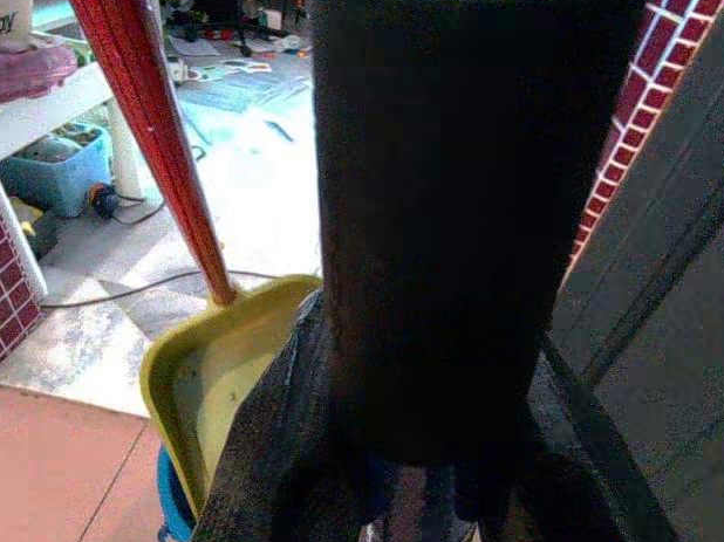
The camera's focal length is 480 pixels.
Query: How far into the scene is the spot at pixel x=434, y=433, counting from the camera?
A: 3.5 in B: 2.4 in C: 1.6 in D: 1.1 in
Result: B
Query: Need depth of the spot at pixel x=649, y=157 from the camera.
A: 9.6 in B: 19.3 in
Result: B
Query: For the spot at pixel x=170, y=344 and the spot at pixel x=166, y=508, whose distance to the camera is larger?
A: the spot at pixel x=170, y=344 B: the spot at pixel x=166, y=508
Result: B
Query: Which is the more distant of the spot at pixel x=569, y=416 and the spot at pixel x=696, y=482?
A: the spot at pixel x=696, y=482 B: the spot at pixel x=569, y=416
Result: A
Query: Guess how far the spot at pixel x=42, y=225 is from the lens.
A: 83.9 in B: 11.3 in C: 43.0 in D: 22.0 in
Result: C
